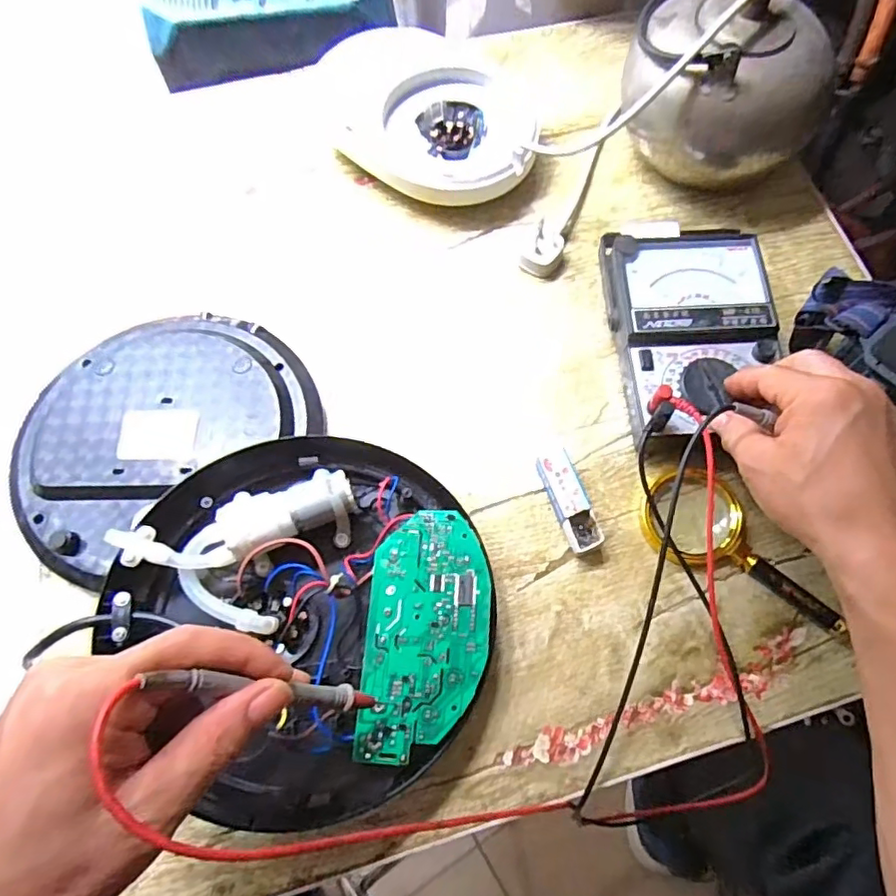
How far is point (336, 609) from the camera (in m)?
0.328
